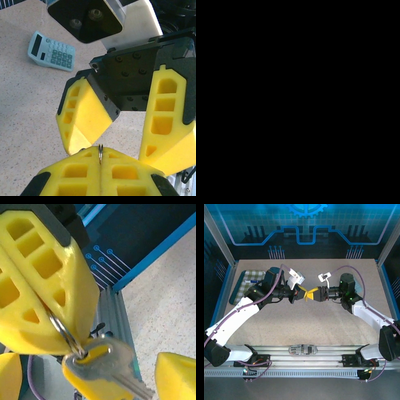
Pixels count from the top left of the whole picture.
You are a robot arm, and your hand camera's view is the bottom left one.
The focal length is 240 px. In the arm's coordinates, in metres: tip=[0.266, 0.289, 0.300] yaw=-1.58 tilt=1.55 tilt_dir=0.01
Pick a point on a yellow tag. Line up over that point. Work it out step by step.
Yellow tag: at (99, 396)
Where the gripper would land: (87, 364)
Offset right in the image ≈ -0.009 m (as if seen from straight overhead; perspective puts the point's pixel right of the landing spot)
Offset up in the image ≈ -0.001 m
Image right, in the arm's axes = (cos(yaw), sin(yaw)) = (cos(-1.58), sin(-1.58)) = (-0.009, -1.000)
Image up, in the arm's axes = (-sin(yaw), cos(yaw)) = (1.000, -0.009)
Move = offset right · image right + offset up · image up = -0.009 · (-0.009, -1.000) + (-0.001) · (1.000, -0.009) = (-0.001, 0.009) m
Goal = tip + move = (0.266, 0.289) + (-0.001, 0.009) = (0.265, 0.298) m
Length of the move = √((-0.001)² + 0.009²) = 0.009 m
Already lined up (within 0.02 m)? 0.009 < 0.02, so yes
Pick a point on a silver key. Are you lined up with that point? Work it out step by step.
Silver key: at (123, 362)
Where the gripper would land: (87, 364)
Offset right in the image ≈ 0.012 m
Offset up in the image ≈ -0.003 m
Image right, in the arm's axes = (cos(yaw), sin(yaw)) = (cos(-1.58), sin(-1.58)) = (-0.009, -1.000)
Image up, in the arm's axes = (-sin(yaw), cos(yaw)) = (1.000, -0.009)
Move = offset right · image right + offset up · image up = 0.012 · (-0.009, -1.000) + (-0.003) · (1.000, -0.009) = (-0.003, -0.012) m
Goal = tip + move = (0.266, 0.289) + (-0.003, -0.012) = (0.263, 0.277) m
Length of the move = √((-0.003)² + (-0.012)²) = 0.012 m
Lined up (within 0.02 m)? 0.012 < 0.02, so yes
